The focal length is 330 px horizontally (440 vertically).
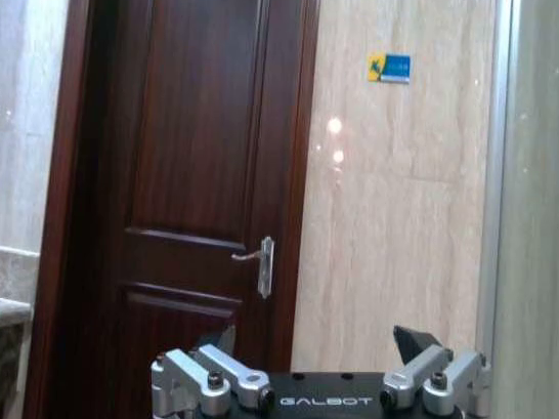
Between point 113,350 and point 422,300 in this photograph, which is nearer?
point 422,300

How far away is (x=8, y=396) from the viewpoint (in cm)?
106.2

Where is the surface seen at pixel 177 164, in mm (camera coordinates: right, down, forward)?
(-343, -114, 1164)

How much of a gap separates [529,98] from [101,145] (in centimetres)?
133.9

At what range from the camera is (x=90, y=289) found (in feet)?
3.831

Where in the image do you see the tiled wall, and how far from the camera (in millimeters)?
(398, 201), 933 millimeters

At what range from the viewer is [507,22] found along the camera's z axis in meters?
0.901

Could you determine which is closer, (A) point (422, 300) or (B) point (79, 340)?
(A) point (422, 300)

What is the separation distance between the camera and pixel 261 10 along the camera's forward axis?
1.164m

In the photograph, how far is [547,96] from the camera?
31.99 inches

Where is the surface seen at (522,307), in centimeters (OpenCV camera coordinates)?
(60.8, 18.4, 78.6)

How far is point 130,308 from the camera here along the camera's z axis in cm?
113.9

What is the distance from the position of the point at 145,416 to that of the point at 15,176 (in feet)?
2.407

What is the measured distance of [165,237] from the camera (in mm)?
1142

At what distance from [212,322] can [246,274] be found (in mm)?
161

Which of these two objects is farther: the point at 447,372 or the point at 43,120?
the point at 43,120

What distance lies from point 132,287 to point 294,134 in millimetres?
667

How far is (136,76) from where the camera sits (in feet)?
4.004
